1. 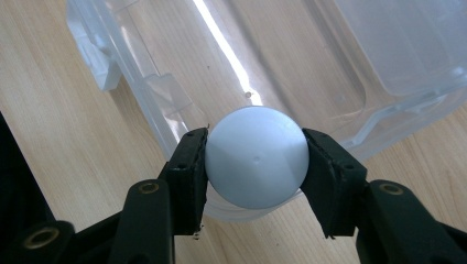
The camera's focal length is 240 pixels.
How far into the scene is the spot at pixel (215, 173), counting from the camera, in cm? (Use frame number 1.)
about 8.8 centimetres
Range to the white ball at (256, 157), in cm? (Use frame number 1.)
about 8.6 centimetres
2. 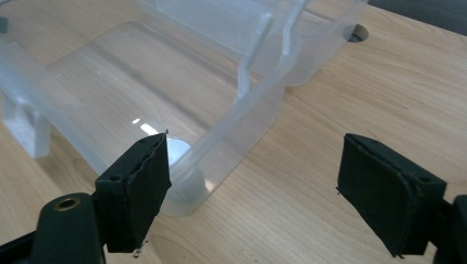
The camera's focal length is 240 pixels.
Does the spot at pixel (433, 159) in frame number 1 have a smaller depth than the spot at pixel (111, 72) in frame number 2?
yes
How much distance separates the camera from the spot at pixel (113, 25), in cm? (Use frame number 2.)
about 39.1 centimetres
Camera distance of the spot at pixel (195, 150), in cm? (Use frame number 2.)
about 15.0 centimetres
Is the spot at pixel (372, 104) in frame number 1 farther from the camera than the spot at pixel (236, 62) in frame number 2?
no
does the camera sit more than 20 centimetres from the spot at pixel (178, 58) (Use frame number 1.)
yes
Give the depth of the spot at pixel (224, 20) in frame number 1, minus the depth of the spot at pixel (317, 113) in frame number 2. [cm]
-3.9 centimetres
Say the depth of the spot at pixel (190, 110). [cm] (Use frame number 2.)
about 29.0 centimetres
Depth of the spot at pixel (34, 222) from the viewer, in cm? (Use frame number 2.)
about 22.5 centimetres
